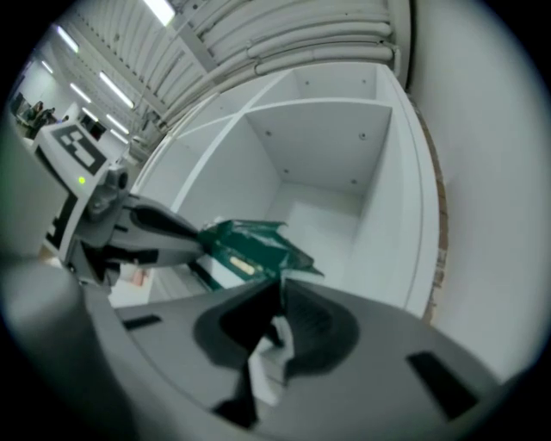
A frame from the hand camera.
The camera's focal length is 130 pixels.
Q1. Would you say the spot at (285, 145) is behind the spot at (269, 120), depth-wise, from the camera's view?
A1. Yes.

Q2. What is the Euclidean distance between the spot at (300, 160) and the spot at (285, 145)? A rough figure will do.
A2. About 53 mm.

Q3. I'm trying to tell which is farther from the camera, the spot at (351, 254) or the spot at (318, 230).
A3. The spot at (318, 230).

Q4. Distance of the spot at (300, 160) from camera < 430 mm?
A4. Yes.

Q5. What's the as-the-crow-flies distance from the spot at (318, 230) to the spot at (351, 254)? A rough figure will do.
A5. About 103 mm.

